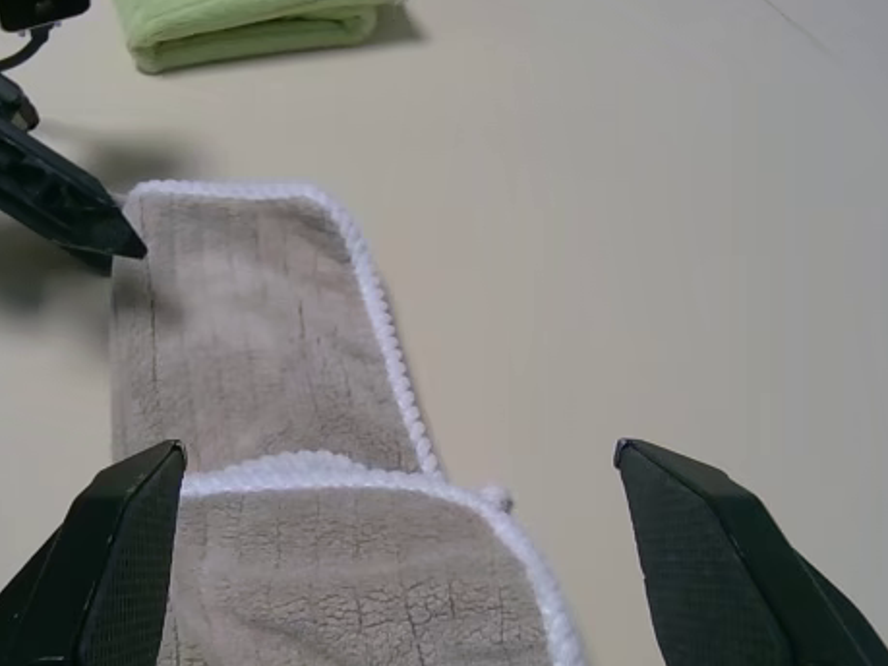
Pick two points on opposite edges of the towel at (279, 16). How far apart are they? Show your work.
Real size: about 14.2 cm
Edges: (118, 16), (376, 16)
Apparent size = 376 - 118 = 258 px
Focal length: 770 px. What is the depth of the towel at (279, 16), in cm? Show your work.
Distance = focal length * real size / apparent size = 770 * 14.2 / 258 = 42.4 cm
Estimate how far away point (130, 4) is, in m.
0.42
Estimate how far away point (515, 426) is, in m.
0.30
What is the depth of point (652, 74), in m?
0.42
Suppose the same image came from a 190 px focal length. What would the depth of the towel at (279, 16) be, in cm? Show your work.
Distance = focal length * real size / apparent size = 190 * 14.2 / 258 = 10.5 cm
